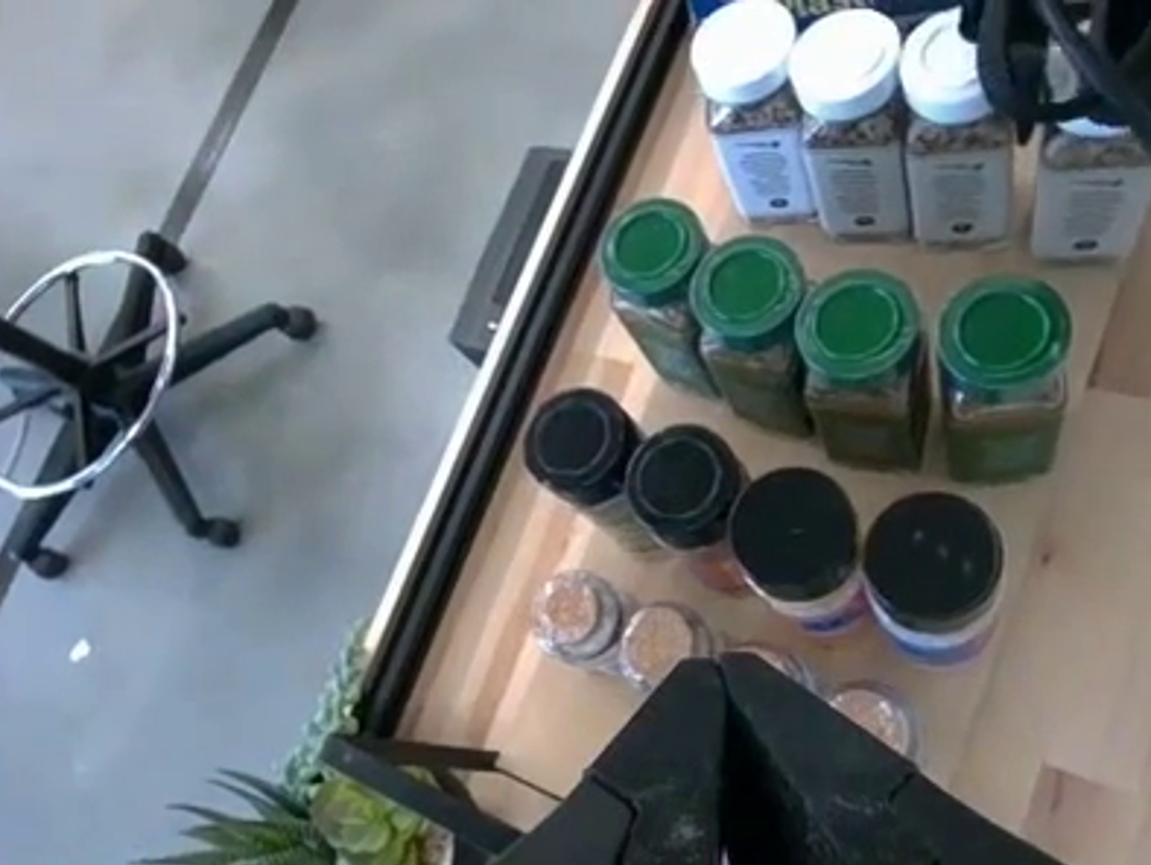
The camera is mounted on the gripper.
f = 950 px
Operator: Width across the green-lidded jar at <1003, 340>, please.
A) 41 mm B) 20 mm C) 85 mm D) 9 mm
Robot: A
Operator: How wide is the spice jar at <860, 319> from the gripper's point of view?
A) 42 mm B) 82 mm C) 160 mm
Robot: A
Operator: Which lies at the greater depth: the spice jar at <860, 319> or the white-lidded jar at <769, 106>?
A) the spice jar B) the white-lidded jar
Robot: B
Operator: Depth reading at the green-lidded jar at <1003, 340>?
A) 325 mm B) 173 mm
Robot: A
